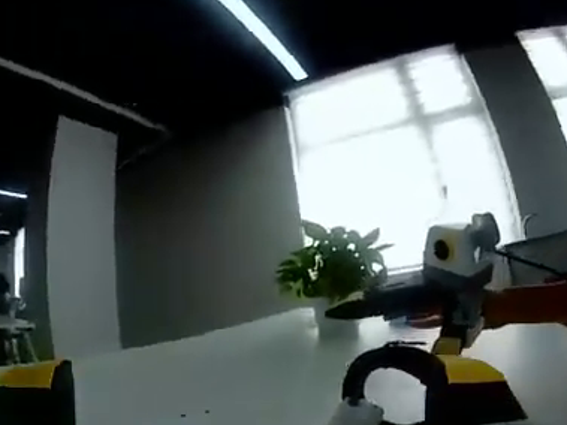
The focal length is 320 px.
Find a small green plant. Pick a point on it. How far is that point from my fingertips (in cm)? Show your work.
Where the fingertips would meet: pixel (237, 339), depth ≈ 12.4 cm
Small green plant: pixel (340, 262), depth ≈ 89.9 cm
Ahead = object depth − fingertip depth = 89.9 − 12.4 = 77.5 cm
Right of the fingertips ≈ 28.7 cm
Down from the fingertips ≈ 8.3 cm
Straight-line distance = √(ahead² + right² + down²) = √(77.5² + 28.7² + 8.3²) = 83.1 cm
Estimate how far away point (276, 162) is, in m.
2.707
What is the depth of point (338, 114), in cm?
250.4
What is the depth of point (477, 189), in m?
1.866
